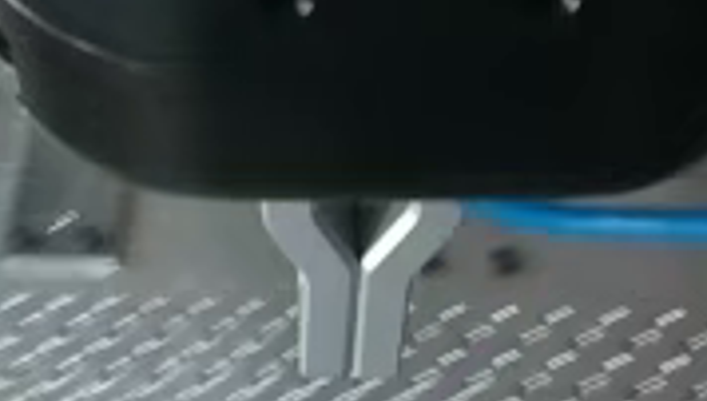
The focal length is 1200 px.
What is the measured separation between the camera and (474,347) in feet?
1.506

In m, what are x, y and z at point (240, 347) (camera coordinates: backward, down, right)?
(-0.467, 0.057, -0.044)

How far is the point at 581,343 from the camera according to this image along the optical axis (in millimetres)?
458

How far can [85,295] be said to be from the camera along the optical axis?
0.487 meters

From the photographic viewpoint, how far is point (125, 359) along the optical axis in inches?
18.42

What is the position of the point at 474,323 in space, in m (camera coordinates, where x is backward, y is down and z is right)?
(-0.466, 0.047, 0.046)

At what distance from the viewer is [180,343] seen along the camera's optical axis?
47.0 centimetres

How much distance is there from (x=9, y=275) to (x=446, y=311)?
0.182 m

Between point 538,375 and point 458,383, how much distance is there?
0.029 metres

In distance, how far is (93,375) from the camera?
464 millimetres

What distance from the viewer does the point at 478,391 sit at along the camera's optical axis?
1.471 feet

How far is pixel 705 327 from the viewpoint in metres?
0.458

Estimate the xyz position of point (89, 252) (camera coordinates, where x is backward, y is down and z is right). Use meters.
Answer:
(-0.495, 0.021, -0.110)

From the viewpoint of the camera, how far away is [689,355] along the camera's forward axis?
45.2cm
